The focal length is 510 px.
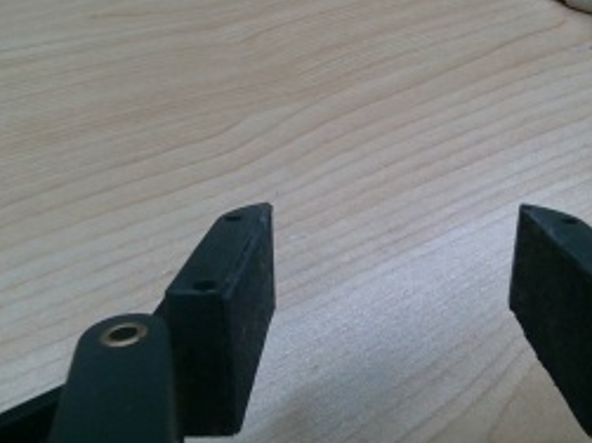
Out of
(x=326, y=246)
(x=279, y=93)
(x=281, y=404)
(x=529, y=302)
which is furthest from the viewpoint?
(x=279, y=93)

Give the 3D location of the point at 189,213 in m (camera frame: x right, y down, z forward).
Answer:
(-0.032, -0.003, 0.161)

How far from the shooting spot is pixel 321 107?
19.0 cm

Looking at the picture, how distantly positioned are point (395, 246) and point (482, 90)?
0.084m

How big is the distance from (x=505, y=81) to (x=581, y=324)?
0.480 ft

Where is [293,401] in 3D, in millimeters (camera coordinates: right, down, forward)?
(0, 43, 123)

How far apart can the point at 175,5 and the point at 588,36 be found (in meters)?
0.186

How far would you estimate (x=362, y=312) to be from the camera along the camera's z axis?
13.6 centimetres

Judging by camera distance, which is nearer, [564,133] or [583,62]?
[564,133]

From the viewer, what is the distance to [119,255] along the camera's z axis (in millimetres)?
152

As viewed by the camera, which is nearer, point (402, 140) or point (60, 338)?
point (60, 338)

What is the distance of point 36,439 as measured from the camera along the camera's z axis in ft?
0.218

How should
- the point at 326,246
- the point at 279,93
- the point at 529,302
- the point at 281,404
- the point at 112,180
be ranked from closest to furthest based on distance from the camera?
the point at 529,302 → the point at 281,404 → the point at 326,246 → the point at 112,180 → the point at 279,93

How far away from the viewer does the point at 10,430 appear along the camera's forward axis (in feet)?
0.213

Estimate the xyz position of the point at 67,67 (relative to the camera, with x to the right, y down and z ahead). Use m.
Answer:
(-0.090, -0.061, 0.211)

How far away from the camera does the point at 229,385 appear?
0.074m

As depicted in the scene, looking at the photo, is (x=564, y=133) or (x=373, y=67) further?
(x=373, y=67)

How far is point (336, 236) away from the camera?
15.2 centimetres

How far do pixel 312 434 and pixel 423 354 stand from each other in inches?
1.33

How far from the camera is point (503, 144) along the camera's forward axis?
6.82 inches

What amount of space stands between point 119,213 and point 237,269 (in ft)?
0.318

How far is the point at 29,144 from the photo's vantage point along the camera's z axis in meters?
0.183
